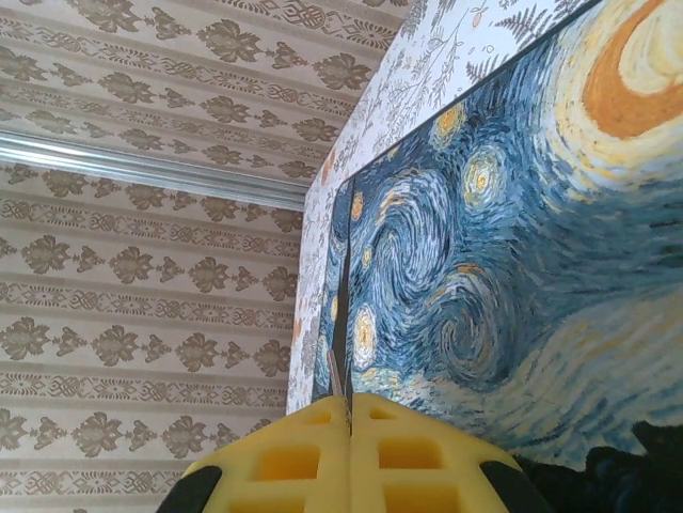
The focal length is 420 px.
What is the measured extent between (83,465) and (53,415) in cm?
9.3

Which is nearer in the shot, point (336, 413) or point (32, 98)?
point (336, 413)

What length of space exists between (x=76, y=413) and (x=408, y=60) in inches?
28.30

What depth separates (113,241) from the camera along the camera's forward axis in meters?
0.747

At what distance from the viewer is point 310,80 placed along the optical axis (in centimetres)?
53.8

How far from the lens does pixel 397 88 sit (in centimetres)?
37.9

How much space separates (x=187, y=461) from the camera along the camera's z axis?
699 millimetres

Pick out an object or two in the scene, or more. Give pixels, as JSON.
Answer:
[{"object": "key", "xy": [338, 386]}]

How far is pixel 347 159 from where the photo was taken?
0.516 metres

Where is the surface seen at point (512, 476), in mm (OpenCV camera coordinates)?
(24, 31, 59)

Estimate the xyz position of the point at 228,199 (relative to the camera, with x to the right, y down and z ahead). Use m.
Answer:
(-0.229, -0.112, 0.825)

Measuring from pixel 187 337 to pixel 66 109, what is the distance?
0.413 metres

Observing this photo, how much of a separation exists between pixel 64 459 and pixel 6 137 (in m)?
0.541

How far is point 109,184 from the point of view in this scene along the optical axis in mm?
766

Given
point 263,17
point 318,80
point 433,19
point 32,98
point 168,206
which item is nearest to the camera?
point 433,19

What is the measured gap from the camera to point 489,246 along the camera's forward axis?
115 millimetres

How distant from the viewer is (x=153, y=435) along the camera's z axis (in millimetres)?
693

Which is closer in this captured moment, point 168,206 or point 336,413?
point 336,413
